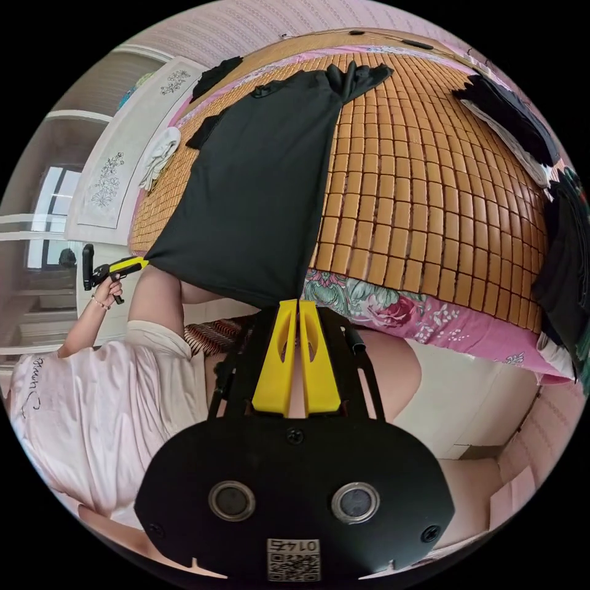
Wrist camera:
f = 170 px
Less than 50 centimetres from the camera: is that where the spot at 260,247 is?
Yep.
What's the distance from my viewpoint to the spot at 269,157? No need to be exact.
Around 23 centimetres.
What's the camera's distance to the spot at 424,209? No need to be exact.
Around 15 centimetres.
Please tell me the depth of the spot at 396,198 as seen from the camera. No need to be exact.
Around 16 centimetres.
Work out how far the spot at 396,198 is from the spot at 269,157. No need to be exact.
Around 22 centimetres.
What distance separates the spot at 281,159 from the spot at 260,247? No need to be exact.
Around 15 centimetres.
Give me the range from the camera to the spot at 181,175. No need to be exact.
Around 39 centimetres.
